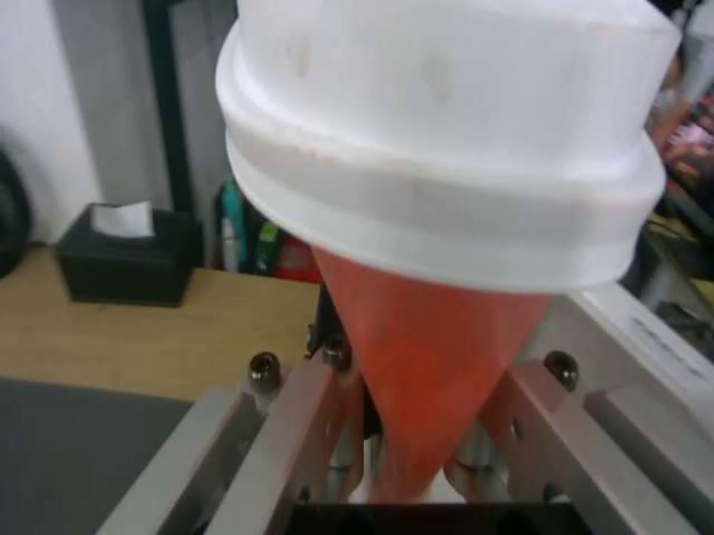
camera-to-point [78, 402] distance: 55.7 centimetres
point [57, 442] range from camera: 51.4 centimetres
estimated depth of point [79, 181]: 69.4 centimetres
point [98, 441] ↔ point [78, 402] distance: 7.3 centimetres
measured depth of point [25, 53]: 58.3 centimetres
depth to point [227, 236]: 104.5 centimetres
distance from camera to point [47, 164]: 68.0 centimetres
